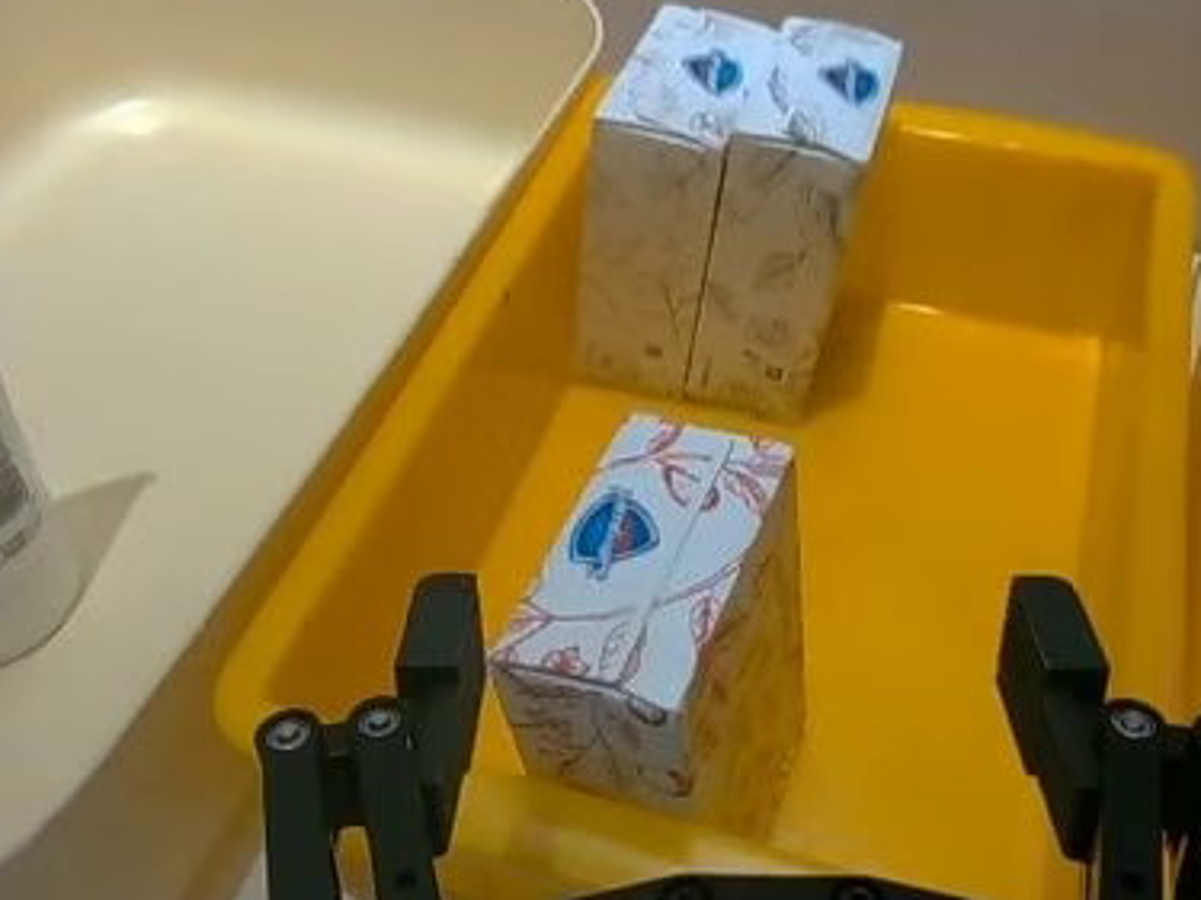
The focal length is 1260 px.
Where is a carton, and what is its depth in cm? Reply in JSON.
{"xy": [651, 651], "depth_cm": 20.8}
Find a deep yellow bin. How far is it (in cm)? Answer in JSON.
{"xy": [988, 437], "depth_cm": 37.4}
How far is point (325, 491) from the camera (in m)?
0.273
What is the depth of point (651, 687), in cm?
20.3
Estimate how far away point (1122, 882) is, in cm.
13.3
